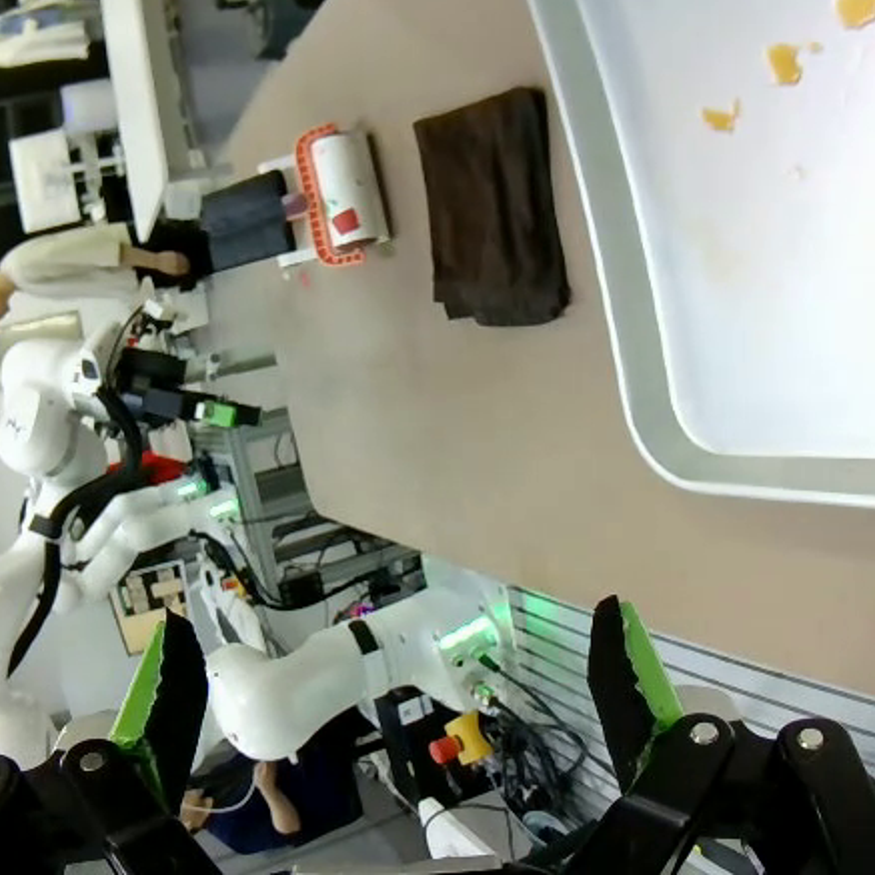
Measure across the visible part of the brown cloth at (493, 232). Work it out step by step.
Actual size ~ 16.4 cm
Edge pixels: (477, 103), (506, 326)
Apparent size = sqrt((506 - 477)**2 + (326 - 103)**2) = 225 px
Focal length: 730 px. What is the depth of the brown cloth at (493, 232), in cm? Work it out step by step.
Distance from the camera = focal length * actual size / apparent size = 730 * 16.4 / 225 = 53.2 cm
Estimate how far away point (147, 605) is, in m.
3.143
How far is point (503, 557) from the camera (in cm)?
63.9
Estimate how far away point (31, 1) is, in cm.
448.6
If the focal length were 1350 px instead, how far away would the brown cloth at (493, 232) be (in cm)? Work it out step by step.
Distance from the camera = focal length * actual size / apparent size = 1350 * 16.4 / 225 = 98.4 cm
